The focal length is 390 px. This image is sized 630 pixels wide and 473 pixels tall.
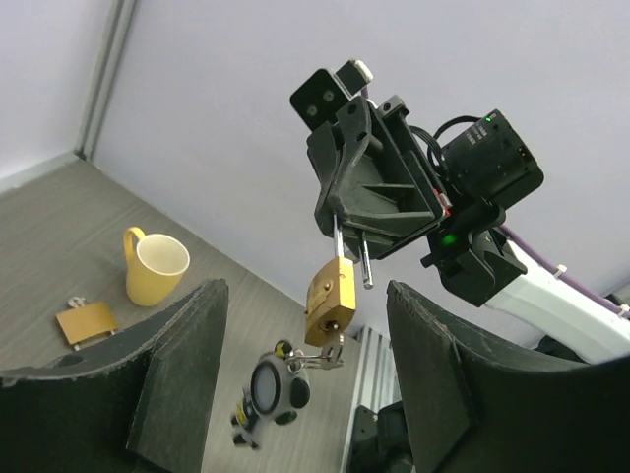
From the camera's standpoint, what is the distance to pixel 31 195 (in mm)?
660

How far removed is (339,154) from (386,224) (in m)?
0.08

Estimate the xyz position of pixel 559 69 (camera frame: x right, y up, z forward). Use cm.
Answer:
(36.2, 25.1, 56.7)

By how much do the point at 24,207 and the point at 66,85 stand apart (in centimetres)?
22.5

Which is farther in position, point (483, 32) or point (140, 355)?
point (483, 32)

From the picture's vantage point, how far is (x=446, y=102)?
0.63 meters

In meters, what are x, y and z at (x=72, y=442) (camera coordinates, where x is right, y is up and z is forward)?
(-0.036, -0.030, 0.056)

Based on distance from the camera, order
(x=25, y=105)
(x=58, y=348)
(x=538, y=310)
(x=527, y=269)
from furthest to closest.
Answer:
(x=25, y=105), (x=58, y=348), (x=538, y=310), (x=527, y=269)

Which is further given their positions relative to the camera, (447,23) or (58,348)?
(447,23)

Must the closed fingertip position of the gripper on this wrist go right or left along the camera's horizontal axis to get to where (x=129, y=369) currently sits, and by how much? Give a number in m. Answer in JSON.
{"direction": "left", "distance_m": 0.030}

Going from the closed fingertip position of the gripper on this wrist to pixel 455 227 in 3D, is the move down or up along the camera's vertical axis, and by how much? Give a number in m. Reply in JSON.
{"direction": "up", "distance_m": 0.028}

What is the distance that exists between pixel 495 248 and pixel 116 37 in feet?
2.34

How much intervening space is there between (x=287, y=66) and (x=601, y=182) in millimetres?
558

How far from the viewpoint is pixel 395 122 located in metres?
0.26

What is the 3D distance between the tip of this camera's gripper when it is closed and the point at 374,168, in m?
0.12

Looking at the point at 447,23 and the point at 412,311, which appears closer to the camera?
the point at 412,311

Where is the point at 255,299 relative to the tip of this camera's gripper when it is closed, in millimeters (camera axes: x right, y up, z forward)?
(-119, -104, 631)

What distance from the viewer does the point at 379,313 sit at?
0.89 m

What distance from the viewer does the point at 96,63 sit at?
0.70 meters

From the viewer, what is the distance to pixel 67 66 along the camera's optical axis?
25.44 inches

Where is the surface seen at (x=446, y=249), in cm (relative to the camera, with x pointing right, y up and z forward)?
(11.3, -1.0, 33.5)

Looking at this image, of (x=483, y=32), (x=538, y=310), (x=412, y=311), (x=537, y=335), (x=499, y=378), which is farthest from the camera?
(x=537, y=335)

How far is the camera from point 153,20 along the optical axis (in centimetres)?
66.6

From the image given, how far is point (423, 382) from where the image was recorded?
0.10 metres

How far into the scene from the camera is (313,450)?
2.024 feet

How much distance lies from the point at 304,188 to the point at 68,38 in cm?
45.9

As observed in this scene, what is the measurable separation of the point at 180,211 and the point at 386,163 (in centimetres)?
68.1
